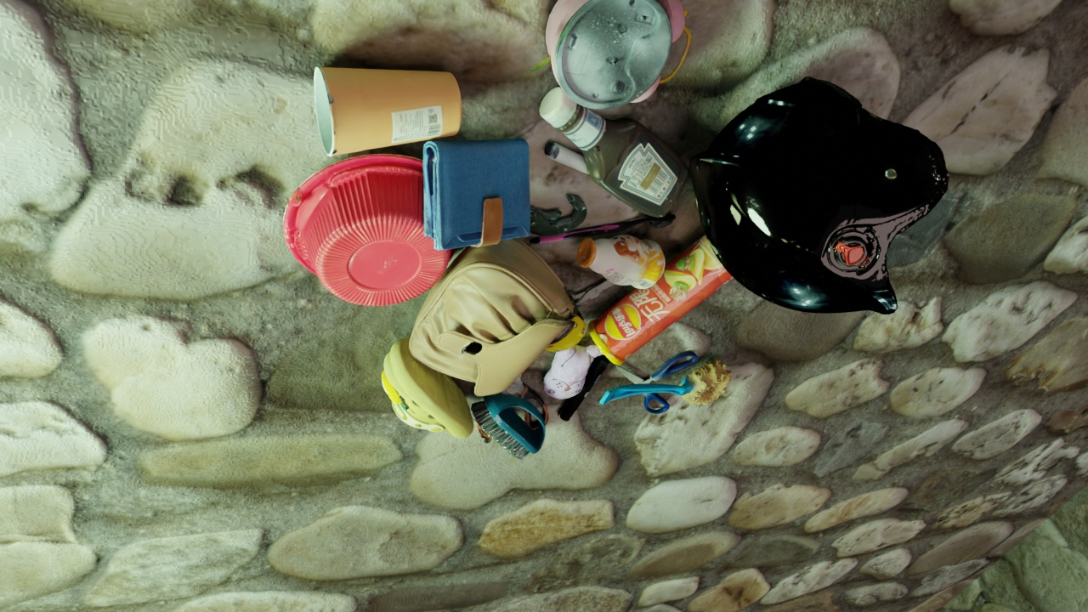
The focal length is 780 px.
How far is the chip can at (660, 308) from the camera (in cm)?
102.2
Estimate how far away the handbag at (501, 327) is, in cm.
88.8
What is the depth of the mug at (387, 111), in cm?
71.6
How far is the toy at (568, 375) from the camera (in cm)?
108.8
